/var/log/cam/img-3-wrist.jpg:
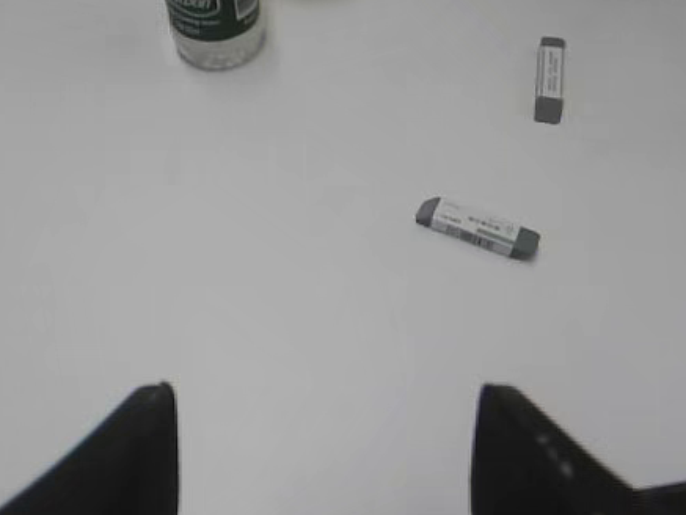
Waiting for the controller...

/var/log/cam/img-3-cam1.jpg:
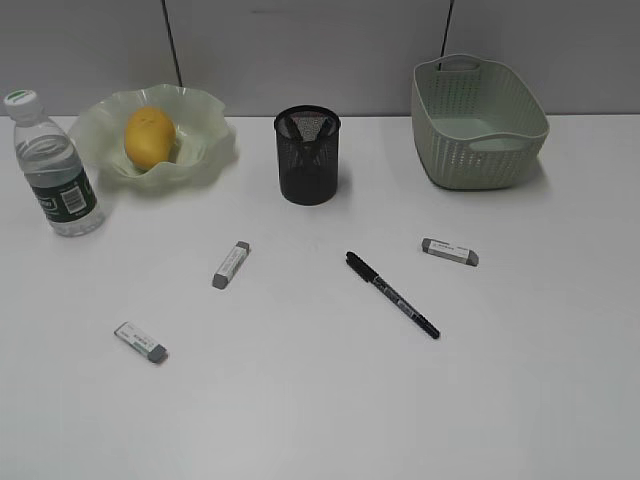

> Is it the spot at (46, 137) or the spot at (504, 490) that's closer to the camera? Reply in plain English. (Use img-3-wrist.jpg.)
Looks like the spot at (504, 490).
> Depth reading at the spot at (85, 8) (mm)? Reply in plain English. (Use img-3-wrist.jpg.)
That's 517 millimetres.
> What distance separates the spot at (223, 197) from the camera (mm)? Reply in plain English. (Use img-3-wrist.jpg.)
Somewhere near 430 millimetres.
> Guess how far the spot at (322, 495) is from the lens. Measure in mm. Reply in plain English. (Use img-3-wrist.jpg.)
Close to 342 millimetres.
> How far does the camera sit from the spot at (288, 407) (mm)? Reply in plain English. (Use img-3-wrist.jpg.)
Close to 364 millimetres.
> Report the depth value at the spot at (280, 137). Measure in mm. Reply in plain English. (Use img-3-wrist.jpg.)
The spot at (280, 137) sits about 456 millimetres away.
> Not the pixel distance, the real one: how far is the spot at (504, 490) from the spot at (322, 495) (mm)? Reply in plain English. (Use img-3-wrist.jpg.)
That's roughly 250 millimetres.
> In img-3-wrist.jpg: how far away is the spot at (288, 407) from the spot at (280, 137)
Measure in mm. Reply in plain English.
Somewhere around 170 millimetres.
